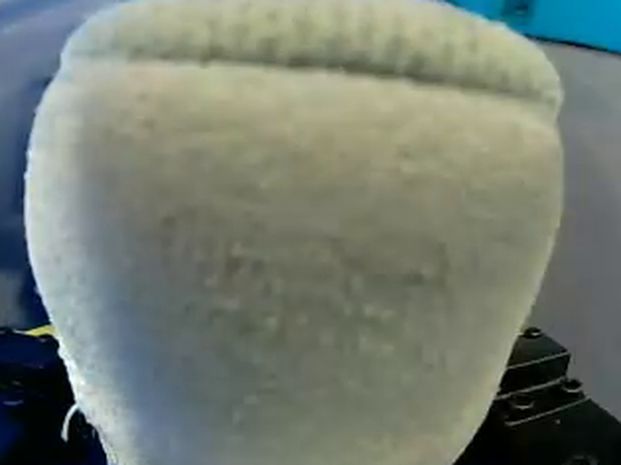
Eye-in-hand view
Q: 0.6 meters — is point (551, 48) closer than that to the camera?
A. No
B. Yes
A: B
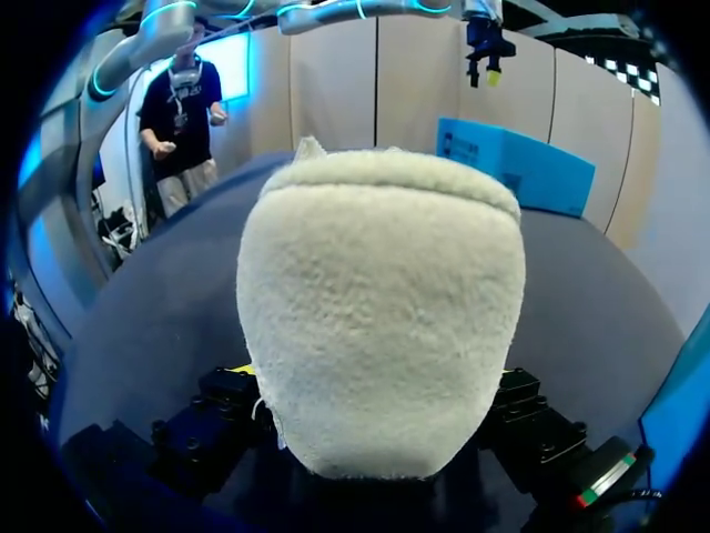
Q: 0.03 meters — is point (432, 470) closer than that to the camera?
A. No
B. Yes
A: A
